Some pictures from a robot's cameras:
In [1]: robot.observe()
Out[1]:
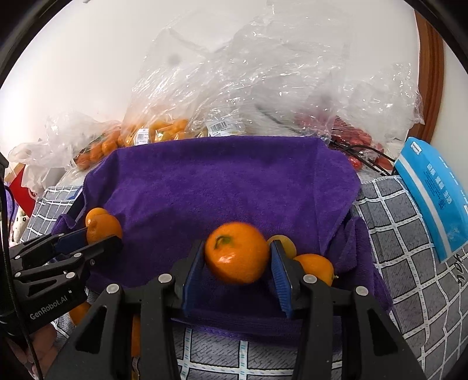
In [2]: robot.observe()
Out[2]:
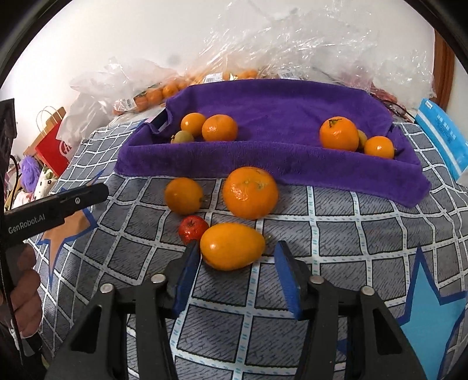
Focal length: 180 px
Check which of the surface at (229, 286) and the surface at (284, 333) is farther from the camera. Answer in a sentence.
Between the surface at (229, 286) and the surface at (284, 333), the object deeper in the scene is the surface at (229, 286).
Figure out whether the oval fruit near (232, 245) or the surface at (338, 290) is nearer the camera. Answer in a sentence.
In this photo, of the surface at (338, 290) and the oval fruit near (232, 245), the one closer to the camera is the surface at (338, 290).
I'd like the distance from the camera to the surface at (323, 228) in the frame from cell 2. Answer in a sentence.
The range from the camera to the surface at (323, 228) in the frame from cell 2 is 12.6 cm.
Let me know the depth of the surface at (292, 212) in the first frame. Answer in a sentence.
The camera sees the surface at (292, 212) in the first frame at a depth of 17.2 cm.
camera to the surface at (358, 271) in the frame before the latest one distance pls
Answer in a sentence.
The distance between the lens and the surface at (358, 271) in the frame before the latest one is 9.7 cm.
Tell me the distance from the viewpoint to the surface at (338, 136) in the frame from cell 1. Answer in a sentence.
The distance from the camera to the surface at (338, 136) in the frame from cell 1 is 22.4 cm.
